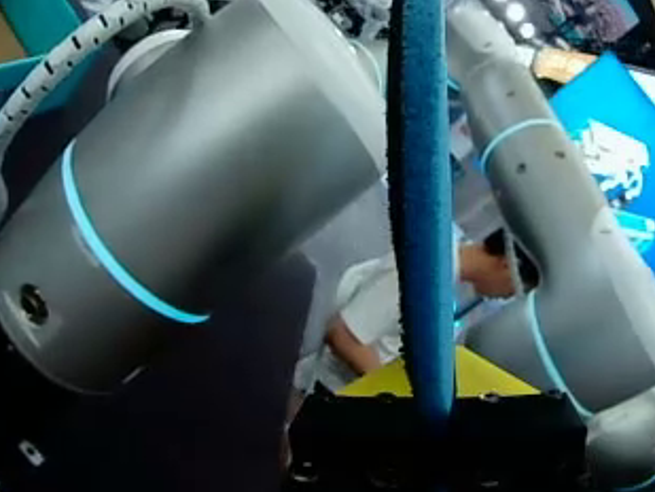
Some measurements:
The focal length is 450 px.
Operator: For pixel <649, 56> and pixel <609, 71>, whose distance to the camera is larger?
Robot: pixel <649, 56>
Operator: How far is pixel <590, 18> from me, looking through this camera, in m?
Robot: 4.44
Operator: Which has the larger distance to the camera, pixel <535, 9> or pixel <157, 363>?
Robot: pixel <535, 9>
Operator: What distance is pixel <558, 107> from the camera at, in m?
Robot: 1.33
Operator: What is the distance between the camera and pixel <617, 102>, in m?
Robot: 1.23
